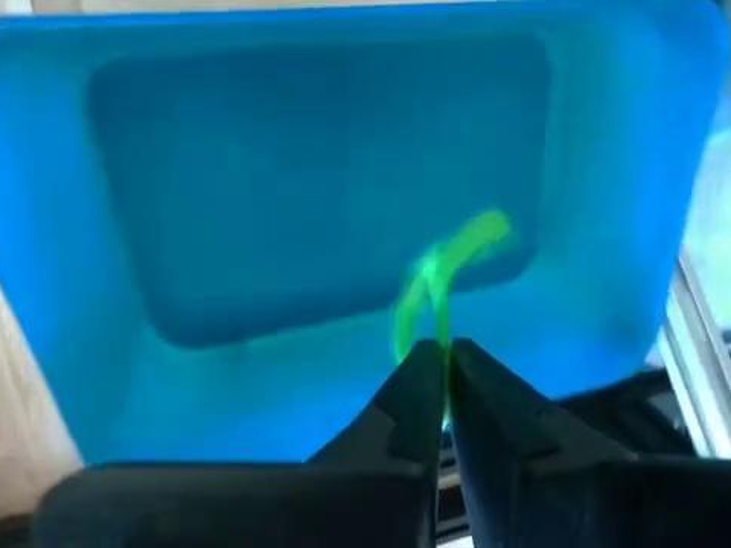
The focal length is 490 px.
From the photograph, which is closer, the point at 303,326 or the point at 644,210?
the point at 644,210

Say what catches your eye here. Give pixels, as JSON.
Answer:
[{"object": "teal rectangular plastic basket", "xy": [51, 229]}]

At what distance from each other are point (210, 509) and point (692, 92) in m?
0.164

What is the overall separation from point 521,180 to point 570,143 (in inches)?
0.95

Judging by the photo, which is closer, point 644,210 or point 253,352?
point 644,210

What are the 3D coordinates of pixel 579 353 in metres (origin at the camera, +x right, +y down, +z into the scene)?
(0.083, 0.031, 0.186)

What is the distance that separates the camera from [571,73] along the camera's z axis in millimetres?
186

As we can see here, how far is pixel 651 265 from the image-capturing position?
0.165 m

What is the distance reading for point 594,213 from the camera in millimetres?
193

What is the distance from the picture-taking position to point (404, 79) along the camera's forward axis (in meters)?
0.177

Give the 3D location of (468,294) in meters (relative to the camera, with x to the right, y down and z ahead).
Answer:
(0.048, 0.009, 0.225)

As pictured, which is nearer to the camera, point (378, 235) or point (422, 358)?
point (422, 358)

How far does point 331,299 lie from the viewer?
0.683ft

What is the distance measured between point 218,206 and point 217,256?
1.9 centimetres

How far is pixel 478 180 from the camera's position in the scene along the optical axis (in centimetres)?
20.3

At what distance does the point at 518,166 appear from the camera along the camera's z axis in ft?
0.669

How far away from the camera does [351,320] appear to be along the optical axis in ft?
0.704

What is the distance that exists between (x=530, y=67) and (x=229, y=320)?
153 mm
